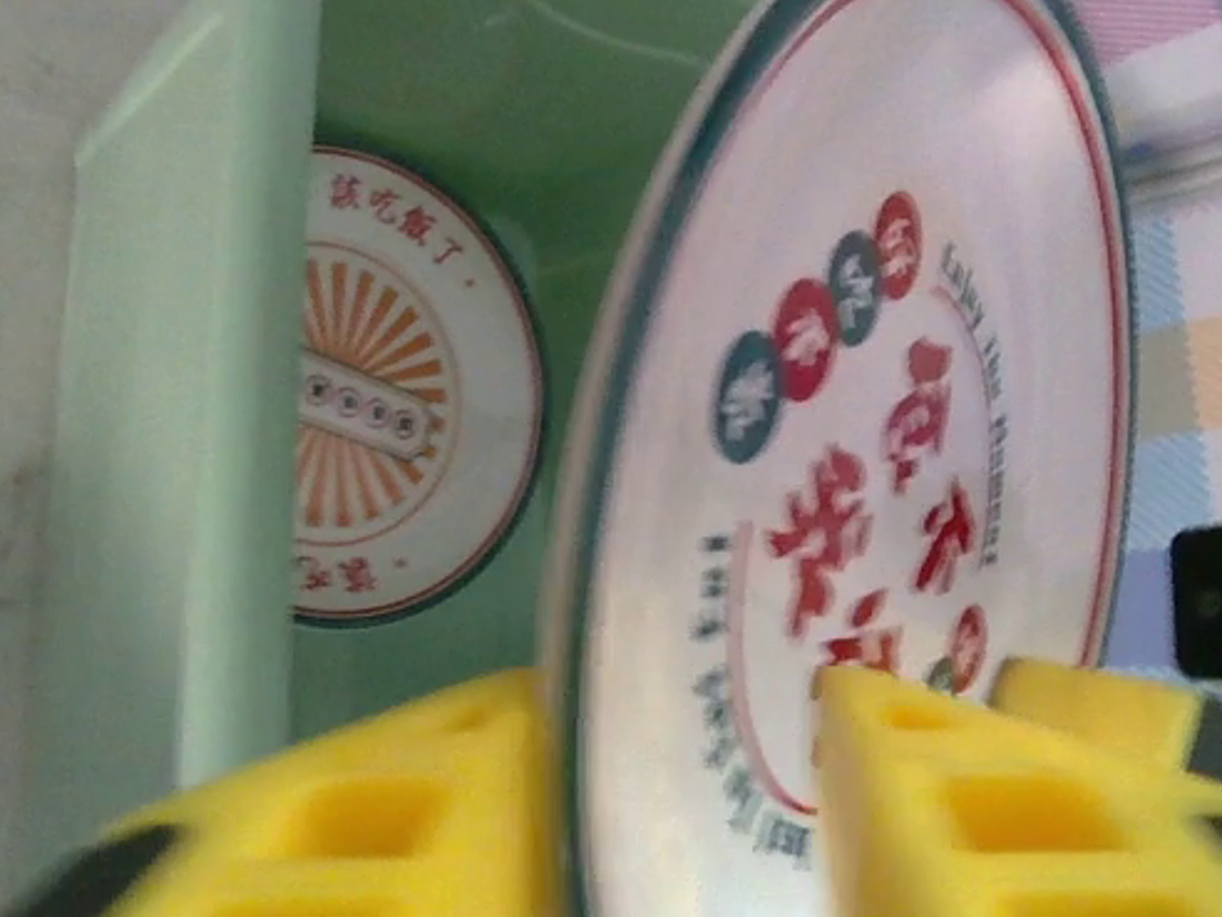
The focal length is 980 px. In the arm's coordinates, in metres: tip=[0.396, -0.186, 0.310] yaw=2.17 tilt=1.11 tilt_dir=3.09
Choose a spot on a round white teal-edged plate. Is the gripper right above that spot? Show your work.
Round white teal-edged plate: pixel (850, 441)
Going straight down, the gripper lands at: (204, 714)
Error right in the image ~ 0.047 m
Error up in the image ~ 0.038 m
Image right, in the arm's axes = (cos(yaw), sin(yaw)) = (cos(2.17), sin(2.17)) = (-0.564, 0.826)
Image up, in the arm's axes = (-sin(yaw), cos(yaw)) = (-0.826, -0.564)
Move = error right * image right + error up * image up = 0.047 * (-0.564, 0.826) + 0.038 * (-0.826, -0.564) = (-0.058, 0.017) m
Target = tip + move = (0.396, -0.186) + (-0.058, 0.017) = (0.338, -0.169) m
Length of the move = sqrt((-0.058)**2 + 0.017**2) = 0.060 m
Lined up (within 0.02 m)? 0.060 >= 0.02, so no
